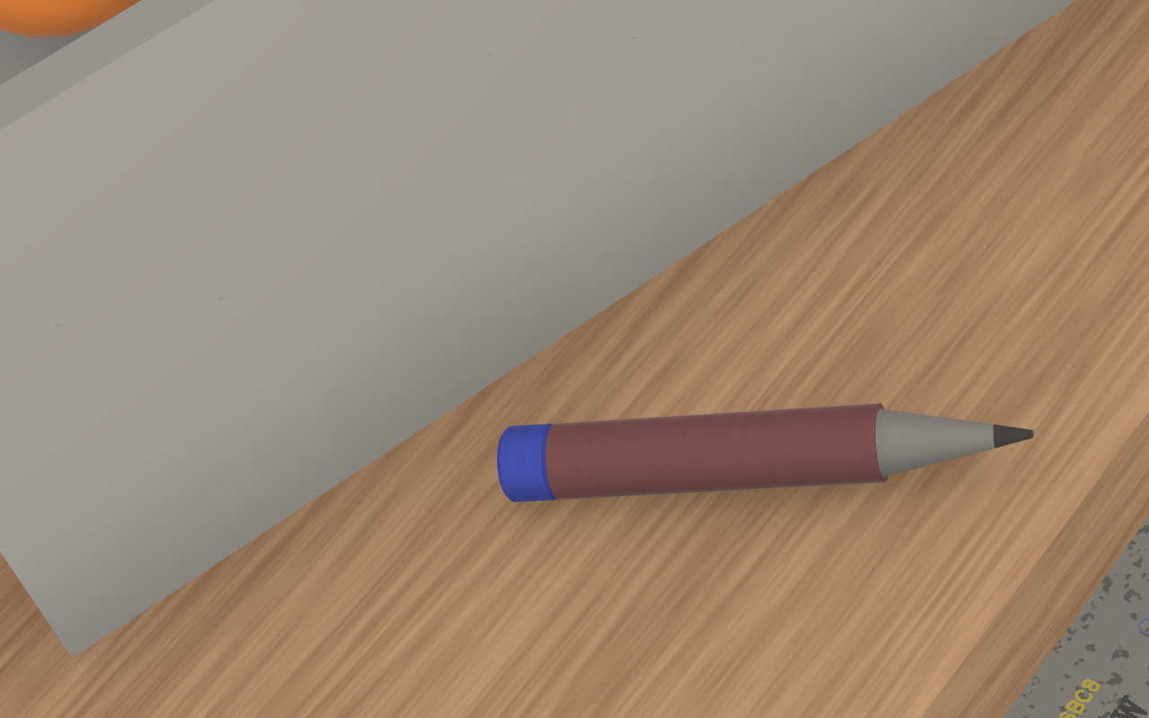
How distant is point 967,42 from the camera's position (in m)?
0.593

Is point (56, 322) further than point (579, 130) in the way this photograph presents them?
No

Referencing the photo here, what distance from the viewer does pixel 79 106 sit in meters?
0.482

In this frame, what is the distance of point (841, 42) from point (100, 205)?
16.7cm

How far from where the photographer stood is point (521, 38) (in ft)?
1.729

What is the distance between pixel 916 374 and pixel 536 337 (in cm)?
8.3

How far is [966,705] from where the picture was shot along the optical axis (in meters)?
0.502

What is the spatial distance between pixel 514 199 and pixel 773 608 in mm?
100

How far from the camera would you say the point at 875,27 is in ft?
1.890

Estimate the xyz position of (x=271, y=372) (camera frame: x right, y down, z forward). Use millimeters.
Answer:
(-60, 3, 539)

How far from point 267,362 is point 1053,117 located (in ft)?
0.581

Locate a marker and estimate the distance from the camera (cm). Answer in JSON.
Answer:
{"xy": [732, 450], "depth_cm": 52.4}

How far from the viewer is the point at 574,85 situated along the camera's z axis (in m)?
0.541

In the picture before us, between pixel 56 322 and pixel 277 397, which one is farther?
pixel 277 397

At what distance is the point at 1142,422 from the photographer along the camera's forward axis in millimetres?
522

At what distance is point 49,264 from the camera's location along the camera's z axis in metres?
0.497

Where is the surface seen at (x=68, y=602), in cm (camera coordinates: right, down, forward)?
(-10.2, 4.9, 54.4)

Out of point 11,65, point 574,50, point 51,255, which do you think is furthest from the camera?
point 11,65
